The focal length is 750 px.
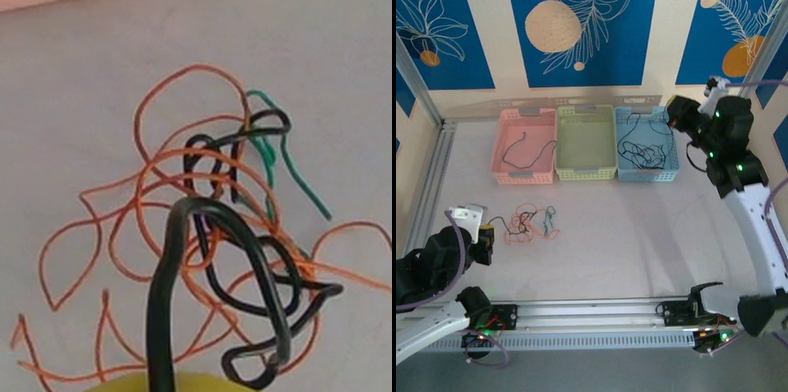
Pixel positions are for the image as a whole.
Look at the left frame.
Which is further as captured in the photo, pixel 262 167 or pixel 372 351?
pixel 262 167

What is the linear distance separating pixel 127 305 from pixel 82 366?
0.03 meters

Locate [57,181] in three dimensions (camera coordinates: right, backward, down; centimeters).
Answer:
(-7.1, -37.8, -0.8)

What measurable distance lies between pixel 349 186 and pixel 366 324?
72 millimetres

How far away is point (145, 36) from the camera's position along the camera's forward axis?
0.42 metres

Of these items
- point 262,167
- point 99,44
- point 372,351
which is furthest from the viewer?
point 99,44

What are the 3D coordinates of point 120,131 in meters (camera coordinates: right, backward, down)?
(-0.040, -0.393, -0.034)

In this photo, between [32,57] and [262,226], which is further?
[32,57]

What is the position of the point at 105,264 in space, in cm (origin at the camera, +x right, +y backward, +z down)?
(-4.4, -36.0, 3.2)

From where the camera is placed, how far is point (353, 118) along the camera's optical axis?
16.04 inches

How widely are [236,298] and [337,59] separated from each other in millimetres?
156

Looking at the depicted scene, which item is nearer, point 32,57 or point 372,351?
point 372,351

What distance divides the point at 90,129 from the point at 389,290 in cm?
17.1

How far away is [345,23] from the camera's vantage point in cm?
43.7

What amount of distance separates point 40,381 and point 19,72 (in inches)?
6.61

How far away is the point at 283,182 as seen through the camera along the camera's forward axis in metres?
0.39

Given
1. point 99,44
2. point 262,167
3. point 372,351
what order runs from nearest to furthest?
point 372,351, point 262,167, point 99,44

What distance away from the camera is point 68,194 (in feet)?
1.23

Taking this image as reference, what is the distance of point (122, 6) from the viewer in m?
0.43

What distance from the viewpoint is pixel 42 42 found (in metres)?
0.41

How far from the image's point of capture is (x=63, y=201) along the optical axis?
1.222ft

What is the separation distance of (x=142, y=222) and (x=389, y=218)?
12.4cm

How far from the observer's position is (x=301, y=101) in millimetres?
410
